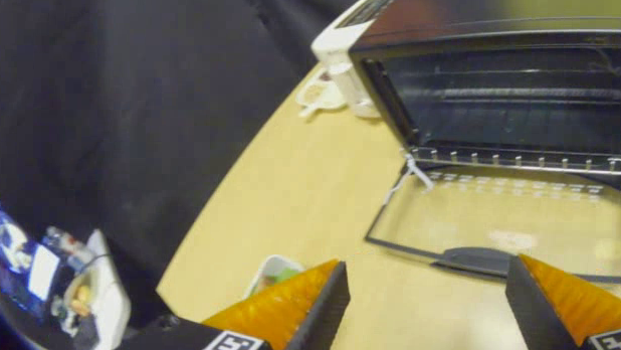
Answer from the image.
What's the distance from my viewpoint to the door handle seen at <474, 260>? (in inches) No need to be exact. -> About 11 in
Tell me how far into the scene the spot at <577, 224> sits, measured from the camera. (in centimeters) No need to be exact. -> About 24 cm
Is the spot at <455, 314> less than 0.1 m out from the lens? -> No
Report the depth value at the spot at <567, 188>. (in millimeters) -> About 268 mm
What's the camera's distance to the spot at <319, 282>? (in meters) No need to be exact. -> About 0.13 m
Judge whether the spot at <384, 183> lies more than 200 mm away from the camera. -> Yes
